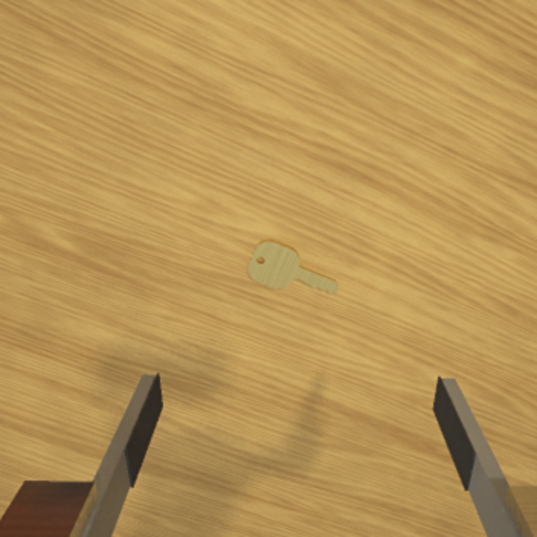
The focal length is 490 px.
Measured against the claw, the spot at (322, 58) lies right.
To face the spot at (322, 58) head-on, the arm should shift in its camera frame up.
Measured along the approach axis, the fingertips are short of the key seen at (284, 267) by 4 in.
